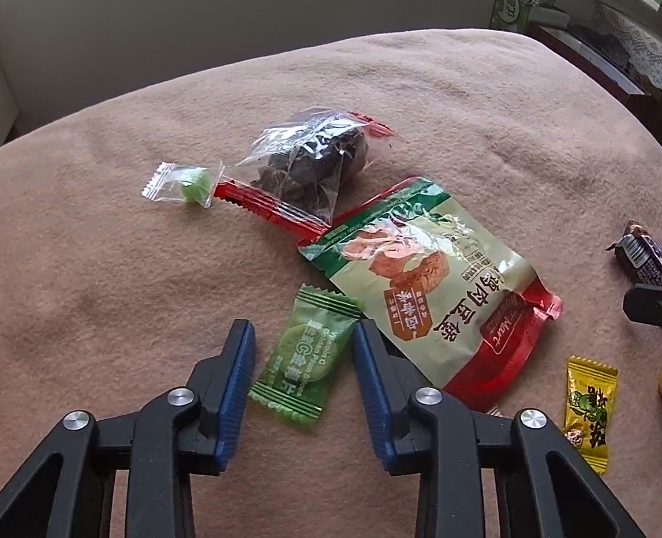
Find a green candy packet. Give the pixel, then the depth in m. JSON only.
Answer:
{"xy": [306, 363], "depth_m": 0.120}

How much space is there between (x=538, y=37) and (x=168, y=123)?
85.2 centimetres

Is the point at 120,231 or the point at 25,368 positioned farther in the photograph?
the point at 120,231

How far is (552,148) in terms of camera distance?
0.193 m

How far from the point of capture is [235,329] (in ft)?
0.374

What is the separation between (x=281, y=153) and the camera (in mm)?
141

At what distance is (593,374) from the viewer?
0.118m

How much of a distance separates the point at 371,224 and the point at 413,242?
0.020 metres

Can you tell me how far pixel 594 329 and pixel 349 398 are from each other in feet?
0.394

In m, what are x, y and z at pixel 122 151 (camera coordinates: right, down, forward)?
(-0.120, -0.066, 0.171)

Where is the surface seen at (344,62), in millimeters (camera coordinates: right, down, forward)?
(12, -150, 228)

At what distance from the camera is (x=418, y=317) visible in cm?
12.3

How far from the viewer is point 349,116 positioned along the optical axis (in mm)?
155

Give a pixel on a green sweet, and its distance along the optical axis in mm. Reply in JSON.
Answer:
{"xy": [186, 184], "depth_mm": 145}

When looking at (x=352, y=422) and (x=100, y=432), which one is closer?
(x=100, y=432)

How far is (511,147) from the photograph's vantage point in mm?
191

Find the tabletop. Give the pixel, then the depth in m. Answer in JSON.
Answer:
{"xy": [92, 269], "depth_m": 0.132}

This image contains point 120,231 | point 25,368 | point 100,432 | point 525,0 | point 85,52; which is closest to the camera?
point 100,432

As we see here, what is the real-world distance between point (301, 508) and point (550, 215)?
0.592ft

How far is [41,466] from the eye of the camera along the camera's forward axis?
0.048 m
